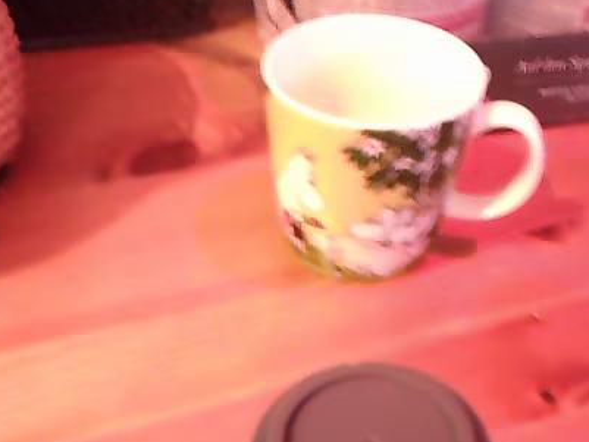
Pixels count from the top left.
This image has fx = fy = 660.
Q1. Tell me how wide the cup located at x=376, y=106 is. In m, please. Round it.
A1. 0.10 meters

